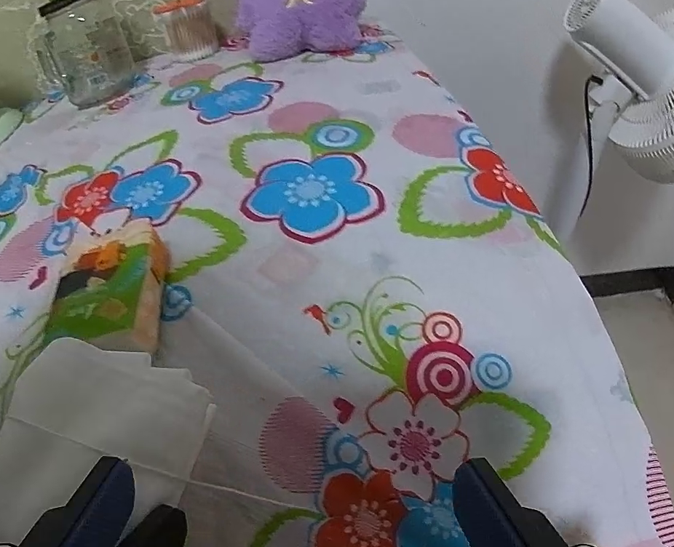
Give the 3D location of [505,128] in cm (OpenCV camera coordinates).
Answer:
(28.8, -25.4, 70.2)

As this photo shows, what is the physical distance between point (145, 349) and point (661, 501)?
0.223 meters

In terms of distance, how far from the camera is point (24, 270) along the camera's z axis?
24.6 cm

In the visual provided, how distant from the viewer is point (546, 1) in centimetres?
54.0

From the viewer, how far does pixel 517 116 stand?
0.685 metres

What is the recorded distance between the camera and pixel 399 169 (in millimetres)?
271

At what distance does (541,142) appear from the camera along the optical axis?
0.727 metres

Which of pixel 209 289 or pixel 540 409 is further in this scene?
pixel 209 289

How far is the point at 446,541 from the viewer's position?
0.127 meters

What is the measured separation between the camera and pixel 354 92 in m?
0.357

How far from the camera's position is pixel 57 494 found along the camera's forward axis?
103mm

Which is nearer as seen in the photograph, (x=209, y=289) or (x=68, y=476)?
(x=68, y=476)

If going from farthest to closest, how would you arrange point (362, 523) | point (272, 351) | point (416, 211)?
point (416, 211)
point (272, 351)
point (362, 523)

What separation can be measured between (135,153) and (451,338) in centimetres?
28.4

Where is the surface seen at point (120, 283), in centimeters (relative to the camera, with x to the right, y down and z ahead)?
(-9.8, 0.2, 18.8)

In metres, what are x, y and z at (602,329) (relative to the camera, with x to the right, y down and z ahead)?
(0.124, 0.021, 0.181)

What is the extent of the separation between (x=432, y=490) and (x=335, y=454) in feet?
0.123

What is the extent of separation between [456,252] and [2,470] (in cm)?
21.4

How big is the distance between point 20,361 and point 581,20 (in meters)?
0.655

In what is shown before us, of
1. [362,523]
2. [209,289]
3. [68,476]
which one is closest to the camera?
[68,476]

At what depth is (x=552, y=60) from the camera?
61.2cm

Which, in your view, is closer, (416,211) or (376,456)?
(376,456)

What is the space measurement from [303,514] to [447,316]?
0.103 metres
